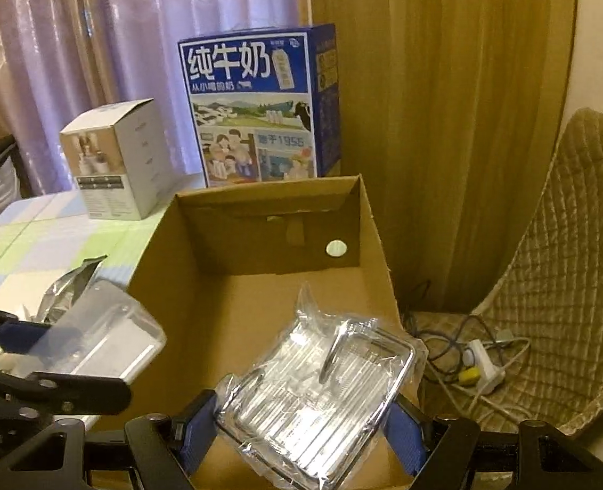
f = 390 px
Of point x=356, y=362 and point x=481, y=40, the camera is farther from point x=481, y=40.
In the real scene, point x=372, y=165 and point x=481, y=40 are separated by 32.8 cm, point to point.
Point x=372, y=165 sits 75.8 cm from the camera.
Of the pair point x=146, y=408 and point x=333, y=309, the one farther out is point x=333, y=309.
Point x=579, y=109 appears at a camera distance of 55.2 cm.
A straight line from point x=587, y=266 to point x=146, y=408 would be 64.9 cm long.
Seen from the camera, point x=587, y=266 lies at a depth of 52.9 cm.
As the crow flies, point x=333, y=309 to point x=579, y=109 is 56.7 cm.
